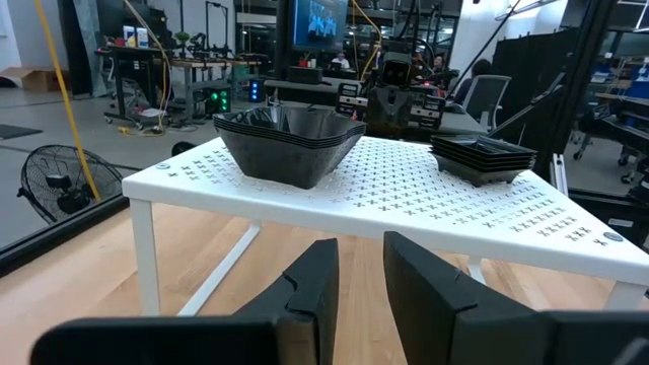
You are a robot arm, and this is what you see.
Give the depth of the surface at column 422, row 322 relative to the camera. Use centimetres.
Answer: 7.3 centimetres
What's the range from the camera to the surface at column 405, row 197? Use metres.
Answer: 0.261 metres
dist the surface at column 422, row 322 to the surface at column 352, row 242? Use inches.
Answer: 15.7 inches
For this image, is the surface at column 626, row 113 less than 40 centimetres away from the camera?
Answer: nope
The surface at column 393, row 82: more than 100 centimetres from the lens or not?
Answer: nope
